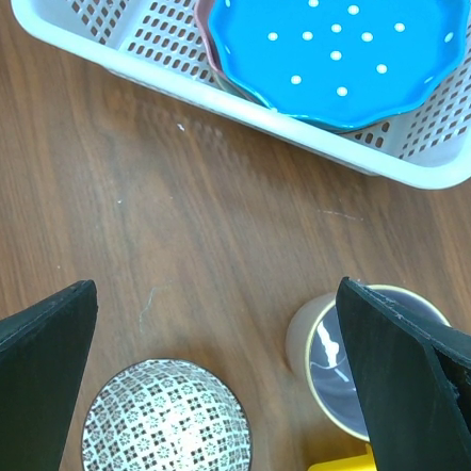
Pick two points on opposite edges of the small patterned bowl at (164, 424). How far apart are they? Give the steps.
Real span ≈ 10.8 cm
Edges: (85, 423), (247, 423)
Span in pixels = 247 − 85 = 162 px
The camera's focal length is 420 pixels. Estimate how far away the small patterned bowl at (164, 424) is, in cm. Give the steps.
Distance from the camera = focal length × real span ÷ span in pixels = 420 × 10.8 ÷ 162 = 28.0 cm
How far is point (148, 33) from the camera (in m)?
0.397
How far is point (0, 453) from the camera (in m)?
0.085
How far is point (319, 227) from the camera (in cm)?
36.1
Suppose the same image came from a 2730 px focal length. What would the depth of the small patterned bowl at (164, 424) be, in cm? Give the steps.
Distance from the camera = focal length × real span ÷ span in pixels = 2730 × 10.8 ÷ 162 = 182.0 cm
